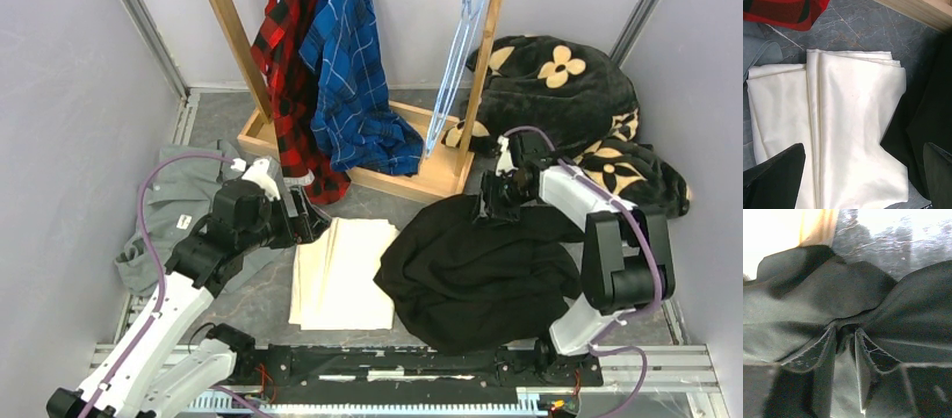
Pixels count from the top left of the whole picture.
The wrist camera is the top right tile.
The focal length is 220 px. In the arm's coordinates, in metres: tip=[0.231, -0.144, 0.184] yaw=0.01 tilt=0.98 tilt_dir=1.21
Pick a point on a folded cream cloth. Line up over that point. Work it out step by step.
Folded cream cloth: at (852, 129)
Going straight down, the gripper lands at: (805, 134)
Offset right in the image ≈ 0.064 m
Offset up in the image ≈ 0.004 m
Image right, in the arm's axes = (cos(yaw), sin(yaw)) = (cos(0.01), sin(0.01)) = (1.000, 0.010)
Image up, in the arm's axes = (-sin(yaw), cos(yaw)) = (-0.010, 1.000)
Move = offset right * image right + offset up * image up = 0.064 * (1.000, 0.010) + 0.004 * (-0.010, 1.000) = (0.064, 0.005) m
Target = tip + move = (0.231, -0.144) + (0.064, 0.005) = (0.295, -0.139) m
Length of the move = sqrt(0.064^2 + 0.005^2) = 0.064 m
Lined up to begin with (within 0.02 m)? 0.064 >= 0.02, so no
